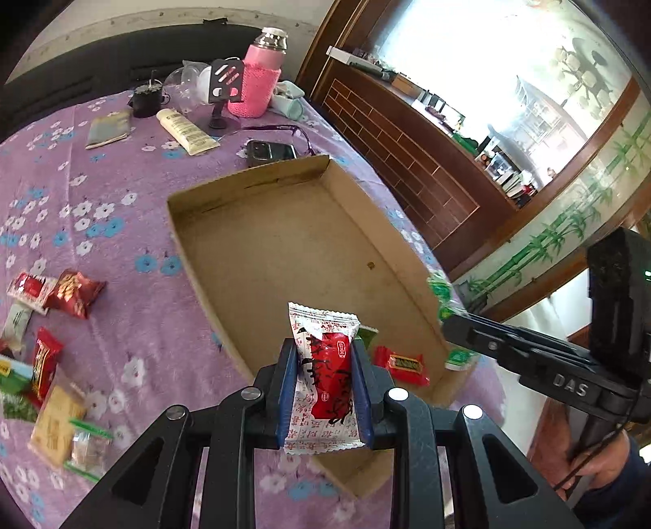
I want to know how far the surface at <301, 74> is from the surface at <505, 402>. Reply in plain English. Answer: That's roughly 182.3 cm.
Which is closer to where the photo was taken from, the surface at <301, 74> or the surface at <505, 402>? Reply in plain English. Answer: The surface at <505, 402>, it seems.
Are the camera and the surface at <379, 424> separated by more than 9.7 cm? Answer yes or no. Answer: no
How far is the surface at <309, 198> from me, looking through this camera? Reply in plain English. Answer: It's roughly 29.3 cm from the lens.
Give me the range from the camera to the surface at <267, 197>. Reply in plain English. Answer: Maybe 27.0 cm.
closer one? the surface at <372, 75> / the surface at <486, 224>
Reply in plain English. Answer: The surface at <486, 224> is closer.
